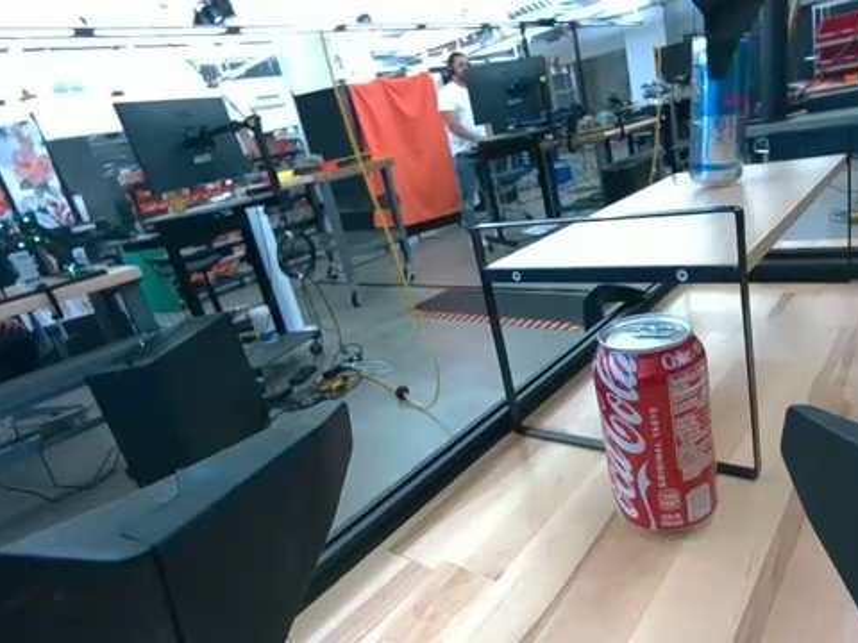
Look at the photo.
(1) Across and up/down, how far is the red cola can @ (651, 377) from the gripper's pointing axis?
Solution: right by 61 millimetres, down by 75 millimetres
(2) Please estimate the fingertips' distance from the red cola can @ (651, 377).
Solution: 210 millimetres
